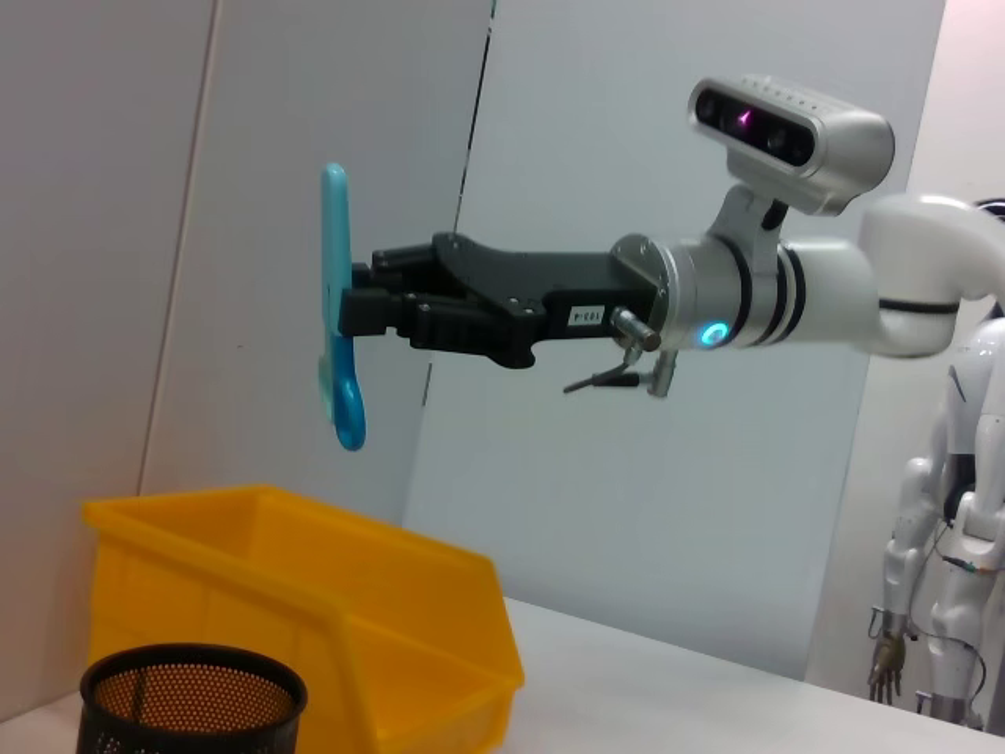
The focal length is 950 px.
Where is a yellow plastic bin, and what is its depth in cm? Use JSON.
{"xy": [385, 616], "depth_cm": 58.5}
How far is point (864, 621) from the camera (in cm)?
248.6
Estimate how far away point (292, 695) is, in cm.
38.4
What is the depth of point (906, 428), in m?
2.466
